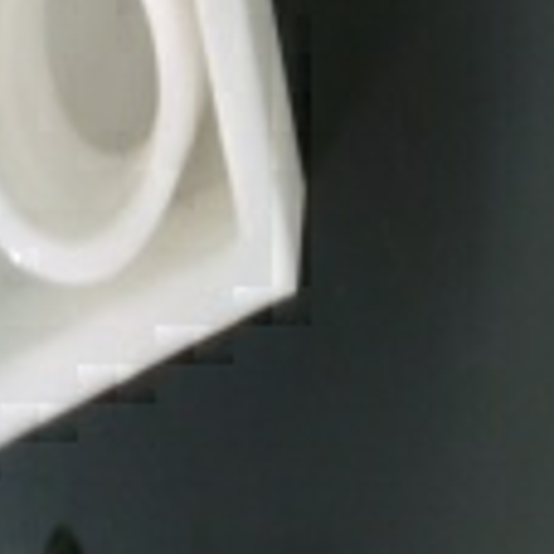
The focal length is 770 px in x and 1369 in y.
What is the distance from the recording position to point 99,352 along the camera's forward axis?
119mm

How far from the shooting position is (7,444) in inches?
6.07

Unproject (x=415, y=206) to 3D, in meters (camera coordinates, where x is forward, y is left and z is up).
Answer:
(0.142, -0.026, 0.007)

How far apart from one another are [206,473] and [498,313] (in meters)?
0.060

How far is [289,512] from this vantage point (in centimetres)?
15.5

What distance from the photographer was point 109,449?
6.05 inches

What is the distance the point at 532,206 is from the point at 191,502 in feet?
0.241

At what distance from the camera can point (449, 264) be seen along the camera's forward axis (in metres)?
0.144

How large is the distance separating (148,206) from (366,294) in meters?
0.046

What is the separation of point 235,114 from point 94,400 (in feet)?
0.189

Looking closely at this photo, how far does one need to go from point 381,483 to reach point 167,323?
0.055 metres

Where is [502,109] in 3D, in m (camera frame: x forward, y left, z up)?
(0.138, -0.042, 0.017)

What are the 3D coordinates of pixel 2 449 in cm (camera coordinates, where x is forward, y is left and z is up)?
(15.4, 5.2, -1.8)

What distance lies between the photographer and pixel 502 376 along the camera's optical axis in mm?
148

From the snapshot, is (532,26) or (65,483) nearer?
(532,26)

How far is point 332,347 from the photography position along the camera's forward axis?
148 millimetres

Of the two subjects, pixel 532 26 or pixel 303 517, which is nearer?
pixel 532 26

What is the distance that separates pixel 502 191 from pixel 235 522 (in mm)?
64

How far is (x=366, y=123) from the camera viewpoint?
140mm

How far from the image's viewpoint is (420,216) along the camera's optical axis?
0.142 metres
